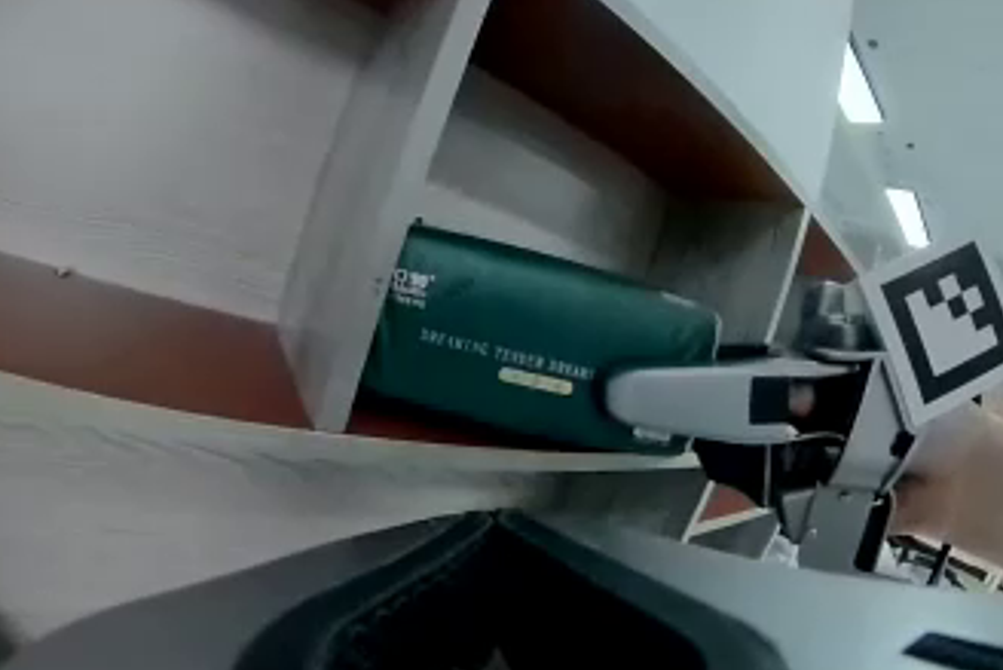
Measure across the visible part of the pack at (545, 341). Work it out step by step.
Real size ≈ 8.0 cm
Edges: (519, 437), (569, 260)
Size in pixels = √((569 - 519)² + (437 - 260)²) = 184 px
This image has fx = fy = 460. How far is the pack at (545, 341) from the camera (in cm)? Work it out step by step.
Distance from the camera = focal length · real size / size in pixels = 460 · 8.0 / 184 = 20.0 cm
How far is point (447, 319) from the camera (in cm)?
18.9
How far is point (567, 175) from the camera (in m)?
0.354
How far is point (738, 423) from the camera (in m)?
0.168
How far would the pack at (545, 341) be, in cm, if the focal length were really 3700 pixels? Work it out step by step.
Distance from the camera = focal length · real size / size in pixels = 3700 · 8.0 / 184 = 160.9 cm
